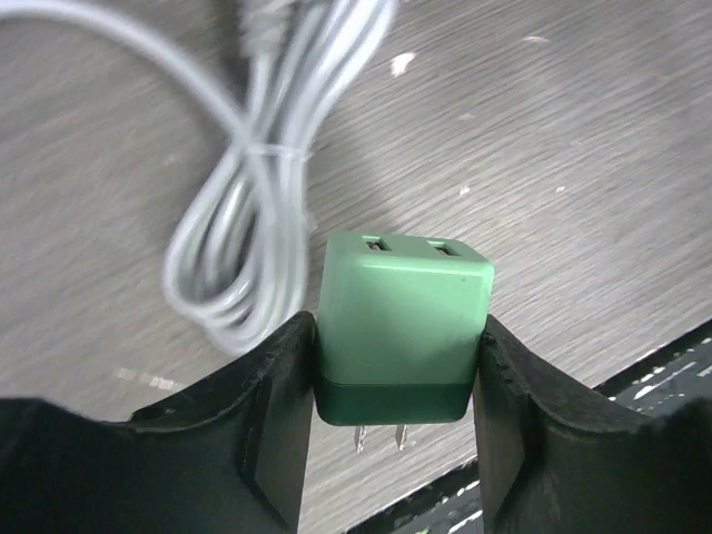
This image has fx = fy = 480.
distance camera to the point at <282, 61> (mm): 174
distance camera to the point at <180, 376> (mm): 221
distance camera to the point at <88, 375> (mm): 216
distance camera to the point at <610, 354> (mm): 247
